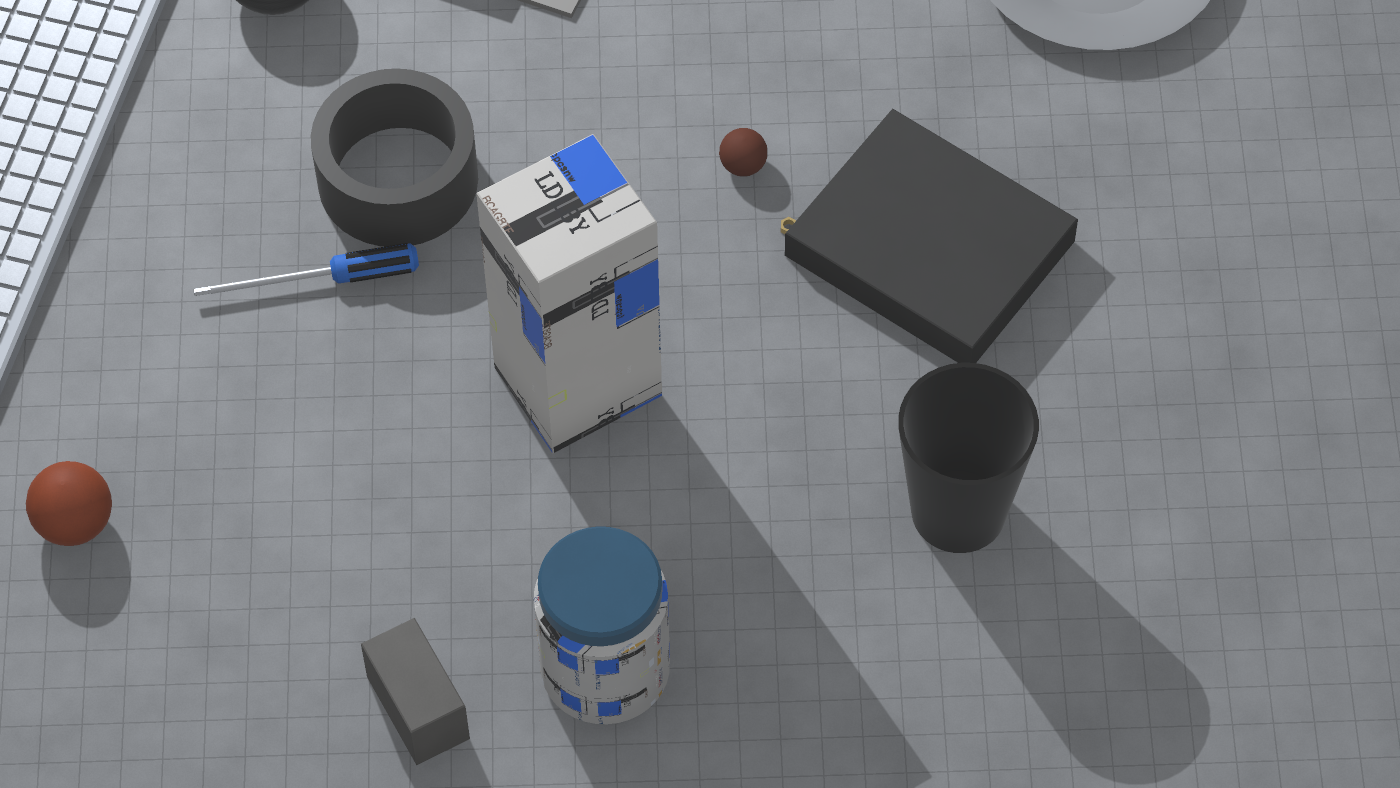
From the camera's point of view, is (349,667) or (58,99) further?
(58,99)

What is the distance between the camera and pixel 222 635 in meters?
2.15

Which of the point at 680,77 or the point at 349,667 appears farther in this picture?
the point at 680,77

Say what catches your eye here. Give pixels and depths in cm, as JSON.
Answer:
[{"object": "screwdriver", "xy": [340, 268], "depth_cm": 225.5}, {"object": "box", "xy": [415, 691], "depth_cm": 208.4}]

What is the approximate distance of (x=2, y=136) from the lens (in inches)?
90.67

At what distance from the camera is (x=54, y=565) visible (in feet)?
7.13

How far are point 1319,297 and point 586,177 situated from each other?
474 mm

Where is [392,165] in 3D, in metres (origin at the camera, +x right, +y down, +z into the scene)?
(-0.188, -0.140, 2.311)

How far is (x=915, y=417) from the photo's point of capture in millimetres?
2130

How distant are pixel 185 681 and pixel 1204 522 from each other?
0.59 metres

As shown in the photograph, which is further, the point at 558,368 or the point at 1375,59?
the point at 1375,59

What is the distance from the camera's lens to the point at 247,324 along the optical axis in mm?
2255

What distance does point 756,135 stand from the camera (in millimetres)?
2289

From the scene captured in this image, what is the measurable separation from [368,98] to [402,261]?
108 millimetres

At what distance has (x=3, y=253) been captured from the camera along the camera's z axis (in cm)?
226.5

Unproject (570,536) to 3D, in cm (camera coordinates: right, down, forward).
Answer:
(-7.1, 7.8, 205.6)

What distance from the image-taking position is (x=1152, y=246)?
227.9 cm

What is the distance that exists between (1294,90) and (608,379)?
19.07 inches
